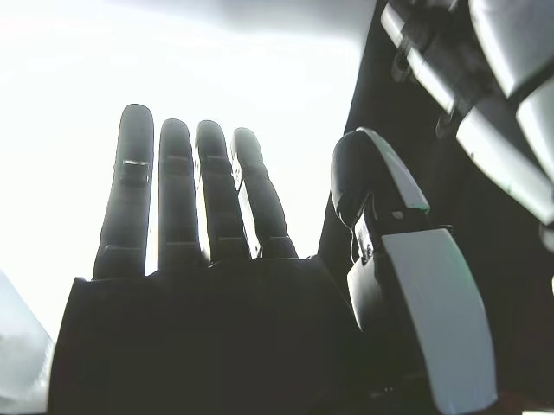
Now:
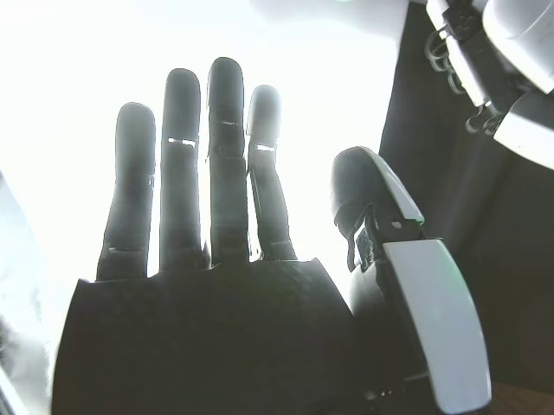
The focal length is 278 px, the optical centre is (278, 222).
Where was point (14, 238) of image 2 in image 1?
out of view
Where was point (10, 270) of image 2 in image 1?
out of view
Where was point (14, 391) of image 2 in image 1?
out of view
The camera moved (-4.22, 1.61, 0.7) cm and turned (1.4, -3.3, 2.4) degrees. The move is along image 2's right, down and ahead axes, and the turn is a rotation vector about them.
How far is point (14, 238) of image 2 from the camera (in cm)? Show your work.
Same point in image 1: out of view, so can't triangulate
Depth: about 27.5 cm
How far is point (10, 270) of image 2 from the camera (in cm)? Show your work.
Same point in image 1: out of view, so can't triangulate
Depth: about 28.1 cm
